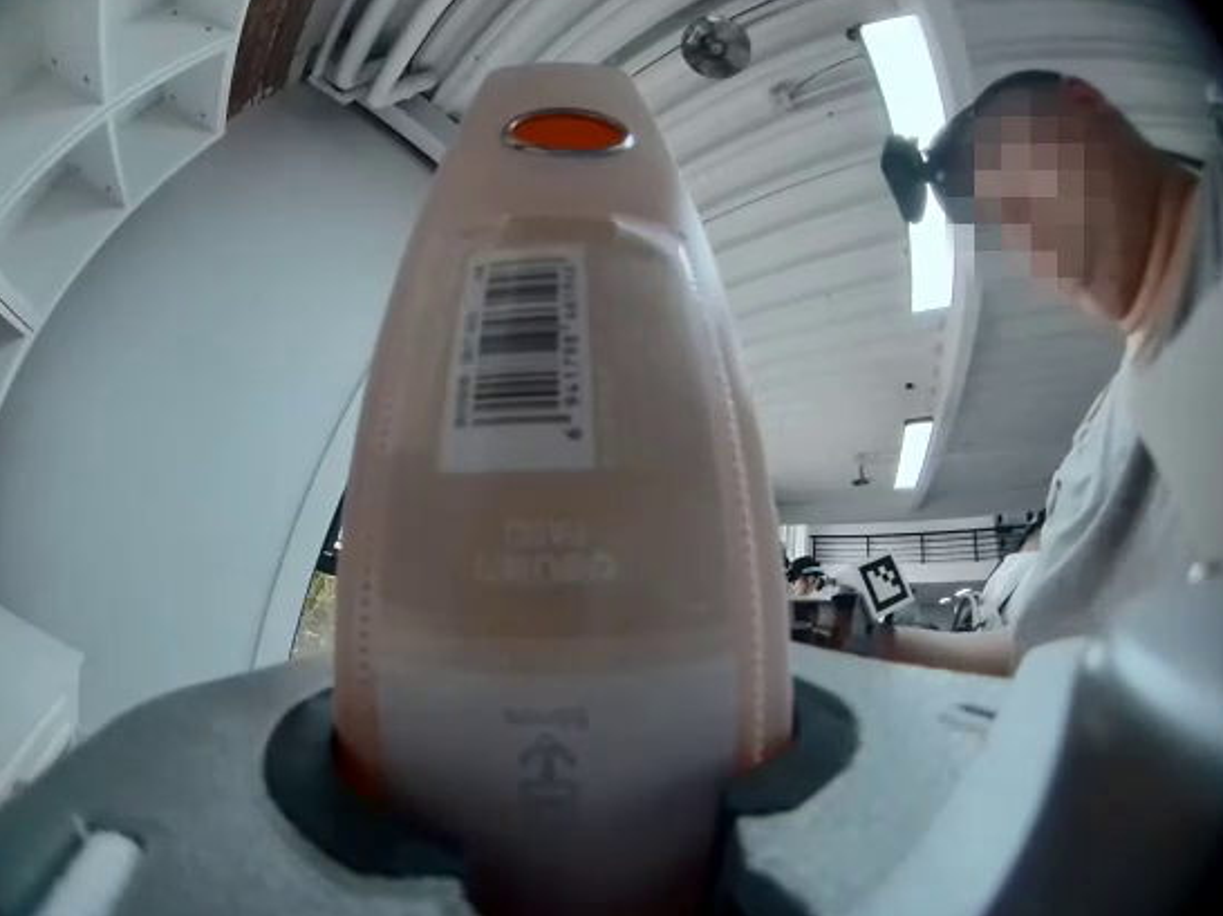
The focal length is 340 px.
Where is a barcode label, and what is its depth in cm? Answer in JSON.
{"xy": [518, 406], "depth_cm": 7.9}
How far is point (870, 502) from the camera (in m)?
3.351
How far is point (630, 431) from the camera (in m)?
0.078
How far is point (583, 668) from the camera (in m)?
0.065
